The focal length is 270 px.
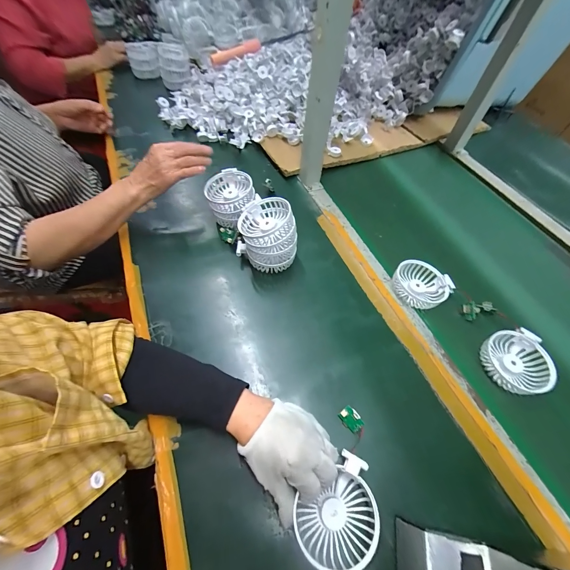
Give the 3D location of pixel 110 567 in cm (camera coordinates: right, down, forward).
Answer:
(-13.5, 21.7, 20.9)

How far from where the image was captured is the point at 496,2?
0.573 meters

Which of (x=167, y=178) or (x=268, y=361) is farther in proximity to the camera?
(x=167, y=178)

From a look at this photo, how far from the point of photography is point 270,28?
0.872 metres

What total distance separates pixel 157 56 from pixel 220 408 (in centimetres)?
92.1

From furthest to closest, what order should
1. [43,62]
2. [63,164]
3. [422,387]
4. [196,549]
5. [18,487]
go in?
[43,62]
[63,164]
[422,387]
[196,549]
[18,487]

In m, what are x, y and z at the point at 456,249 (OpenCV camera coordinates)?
(0.471, -0.097, 0.747)

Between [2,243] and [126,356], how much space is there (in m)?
0.257

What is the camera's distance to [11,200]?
0.396m

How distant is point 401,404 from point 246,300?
284 mm

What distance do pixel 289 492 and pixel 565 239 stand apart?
740mm

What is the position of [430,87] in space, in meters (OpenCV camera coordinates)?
(0.381, -0.516, 0.711)

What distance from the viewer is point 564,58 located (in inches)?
65.01

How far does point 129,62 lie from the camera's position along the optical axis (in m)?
0.794

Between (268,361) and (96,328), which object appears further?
(268,361)

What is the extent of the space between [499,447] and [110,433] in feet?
1.488

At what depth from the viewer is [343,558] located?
283 mm

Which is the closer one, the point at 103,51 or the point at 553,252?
the point at 553,252

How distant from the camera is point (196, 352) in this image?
1.339 feet

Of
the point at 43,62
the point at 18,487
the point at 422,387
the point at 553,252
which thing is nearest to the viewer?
the point at 18,487

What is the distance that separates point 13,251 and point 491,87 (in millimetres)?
953

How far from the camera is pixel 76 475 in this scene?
21.9 cm

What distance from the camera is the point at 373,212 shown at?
76.3 cm
